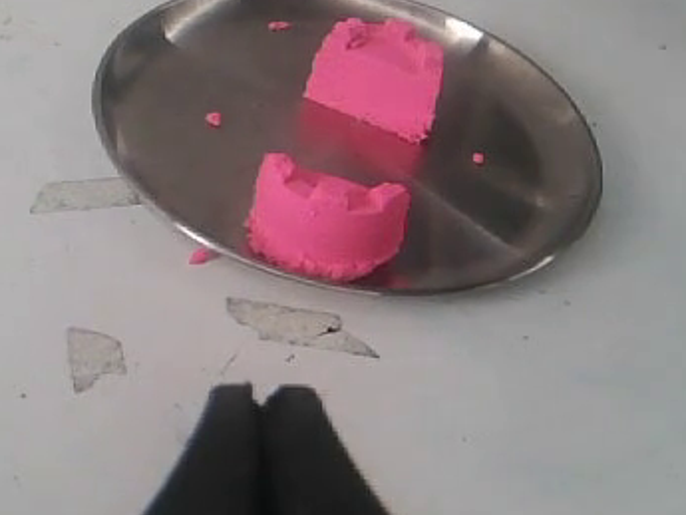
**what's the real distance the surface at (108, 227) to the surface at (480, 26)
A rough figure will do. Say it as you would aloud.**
eleven inches

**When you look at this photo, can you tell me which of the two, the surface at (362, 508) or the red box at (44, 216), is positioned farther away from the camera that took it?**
not in frame

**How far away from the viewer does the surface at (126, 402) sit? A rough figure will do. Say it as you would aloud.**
fourteen inches

